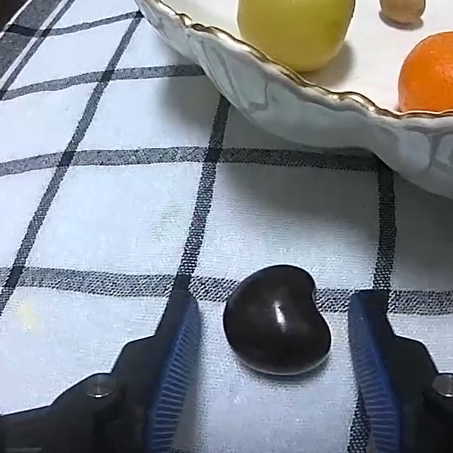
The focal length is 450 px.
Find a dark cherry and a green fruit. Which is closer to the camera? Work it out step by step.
Dark cherry: at (276, 329), depth ≈ 10.5 cm
Green fruit: at (296, 4), depth ≈ 15.0 cm
Comparison: 10.5 < 15.0
Closer: dark cherry
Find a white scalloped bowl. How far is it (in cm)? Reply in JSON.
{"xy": [332, 99], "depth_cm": 9.7}
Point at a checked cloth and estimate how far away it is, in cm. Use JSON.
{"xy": [86, 171], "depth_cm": 16.2}
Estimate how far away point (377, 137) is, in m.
0.102
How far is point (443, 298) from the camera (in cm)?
12.7
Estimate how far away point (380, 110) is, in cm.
9.3
